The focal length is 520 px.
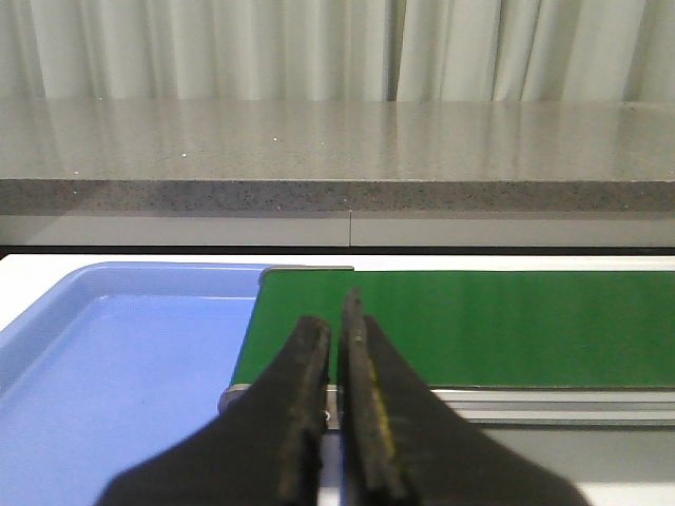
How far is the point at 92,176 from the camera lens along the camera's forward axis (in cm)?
61.1

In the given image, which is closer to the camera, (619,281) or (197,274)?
(619,281)

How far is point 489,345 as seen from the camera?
0.340m

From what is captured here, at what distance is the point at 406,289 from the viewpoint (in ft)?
1.351

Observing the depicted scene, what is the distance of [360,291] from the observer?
407 mm

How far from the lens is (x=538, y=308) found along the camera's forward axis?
15.08 inches

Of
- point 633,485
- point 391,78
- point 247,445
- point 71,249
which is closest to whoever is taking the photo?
point 247,445

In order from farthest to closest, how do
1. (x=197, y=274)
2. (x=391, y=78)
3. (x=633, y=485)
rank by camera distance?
(x=391, y=78), (x=197, y=274), (x=633, y=485)

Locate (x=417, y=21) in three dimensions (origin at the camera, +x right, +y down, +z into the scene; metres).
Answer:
(0.159, -0.421, 1.053)

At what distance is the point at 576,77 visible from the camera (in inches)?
44.32

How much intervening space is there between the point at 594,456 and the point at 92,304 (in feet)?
1.490

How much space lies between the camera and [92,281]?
523 millimetres

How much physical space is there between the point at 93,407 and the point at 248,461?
37.3 centimetres

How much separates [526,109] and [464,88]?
13.5 centimetres

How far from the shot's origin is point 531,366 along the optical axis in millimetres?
319

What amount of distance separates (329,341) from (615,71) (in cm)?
120.1

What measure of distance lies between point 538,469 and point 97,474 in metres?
0.335

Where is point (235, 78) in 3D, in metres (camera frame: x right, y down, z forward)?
(-0.225, -0.331, 1.135)

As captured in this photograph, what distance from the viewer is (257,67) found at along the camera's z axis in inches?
43.61

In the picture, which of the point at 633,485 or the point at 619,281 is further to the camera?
the point at 619,281

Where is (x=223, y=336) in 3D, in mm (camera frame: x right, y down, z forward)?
(-103, 96, 464)

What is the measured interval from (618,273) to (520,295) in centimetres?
9.9
